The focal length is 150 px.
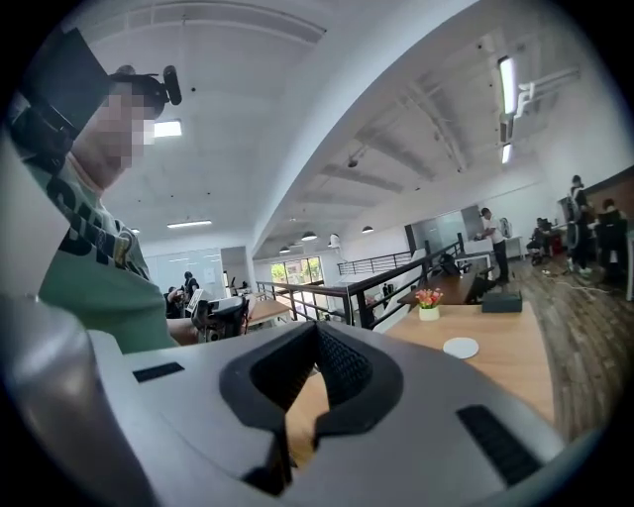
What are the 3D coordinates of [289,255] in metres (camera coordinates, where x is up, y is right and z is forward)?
(-0.225, -1.408, 7.397)

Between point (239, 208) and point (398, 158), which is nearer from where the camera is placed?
point (398, 158)

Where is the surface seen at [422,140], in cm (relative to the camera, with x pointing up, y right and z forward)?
(265.2, 248.4, 264.6)

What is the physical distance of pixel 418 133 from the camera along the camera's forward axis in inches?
95.33

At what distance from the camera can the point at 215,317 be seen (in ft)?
0.929

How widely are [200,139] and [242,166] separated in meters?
1.147

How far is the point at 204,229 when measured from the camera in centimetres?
437.0

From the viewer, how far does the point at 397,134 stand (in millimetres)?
2528

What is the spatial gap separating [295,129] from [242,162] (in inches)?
81.91

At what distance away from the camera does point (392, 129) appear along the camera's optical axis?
2390 millimetres

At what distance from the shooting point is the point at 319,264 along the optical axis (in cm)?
816.1

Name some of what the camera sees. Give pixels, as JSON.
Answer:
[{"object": "plate", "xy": [462, 349]}]

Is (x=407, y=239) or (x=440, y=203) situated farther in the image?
(x=407, y=239)

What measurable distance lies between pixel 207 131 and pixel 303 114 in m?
1.859

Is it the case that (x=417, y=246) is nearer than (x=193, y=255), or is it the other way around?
(x=193, y=255)

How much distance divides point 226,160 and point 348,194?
4.284 m

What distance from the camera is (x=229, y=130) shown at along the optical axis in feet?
6.301

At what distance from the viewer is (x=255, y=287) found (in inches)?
194.58
